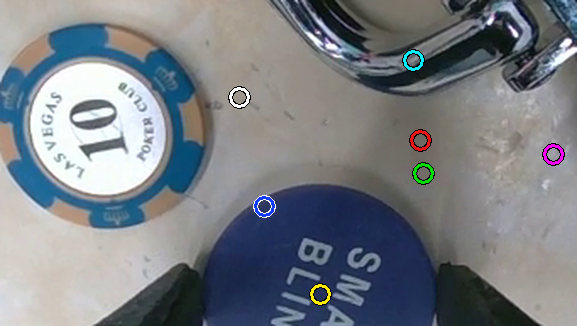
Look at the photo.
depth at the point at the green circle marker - 14.3 centimetres.
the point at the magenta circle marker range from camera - 14.1 centimetres.
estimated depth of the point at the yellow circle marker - 14.5 centimetres.
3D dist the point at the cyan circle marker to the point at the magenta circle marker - 4.2 centimetres.
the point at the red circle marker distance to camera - 14.2 centimetres.
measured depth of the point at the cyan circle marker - 11.8 centimetres.
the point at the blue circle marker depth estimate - 14.2 centimetres.
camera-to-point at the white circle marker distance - 14.1 centimetres.
